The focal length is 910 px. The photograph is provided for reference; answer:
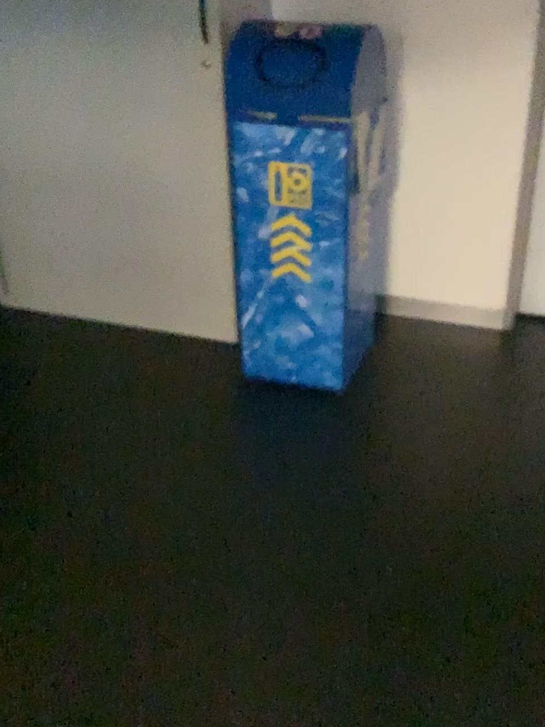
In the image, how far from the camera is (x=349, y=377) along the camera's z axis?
2.97m

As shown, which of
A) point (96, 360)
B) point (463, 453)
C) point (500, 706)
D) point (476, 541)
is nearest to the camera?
point (500, 706)

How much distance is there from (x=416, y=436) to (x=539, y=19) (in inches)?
54.0

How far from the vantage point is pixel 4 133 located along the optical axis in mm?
3225

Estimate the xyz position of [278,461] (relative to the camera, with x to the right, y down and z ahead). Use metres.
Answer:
(0.02, 0.28, 2.60)

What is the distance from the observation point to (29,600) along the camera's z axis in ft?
6.92

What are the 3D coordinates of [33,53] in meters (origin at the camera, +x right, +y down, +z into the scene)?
(-0.78, -1.02, 3.03)

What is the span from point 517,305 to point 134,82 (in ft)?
5.25

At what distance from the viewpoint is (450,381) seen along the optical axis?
117 inches

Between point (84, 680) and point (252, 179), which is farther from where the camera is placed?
point (252, 179)

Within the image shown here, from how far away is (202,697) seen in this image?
1841 millimetres

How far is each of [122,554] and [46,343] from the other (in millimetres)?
1243

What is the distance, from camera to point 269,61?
2539mm

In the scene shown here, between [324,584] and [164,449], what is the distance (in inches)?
28.9

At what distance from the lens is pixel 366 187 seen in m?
2.99

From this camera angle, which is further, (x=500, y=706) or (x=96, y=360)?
(x=96, y=360)

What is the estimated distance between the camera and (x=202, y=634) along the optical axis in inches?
78.6

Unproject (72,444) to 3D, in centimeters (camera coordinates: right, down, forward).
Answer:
(-59, 24, 269)

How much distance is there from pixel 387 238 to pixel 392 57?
649 mm

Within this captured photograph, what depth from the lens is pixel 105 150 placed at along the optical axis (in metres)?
3.11

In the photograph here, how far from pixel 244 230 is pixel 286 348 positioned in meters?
0.40

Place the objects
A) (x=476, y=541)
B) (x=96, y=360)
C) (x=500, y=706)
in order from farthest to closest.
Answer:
(x=96, y=360) → (x=476, y=541) → (x=500, y=706)
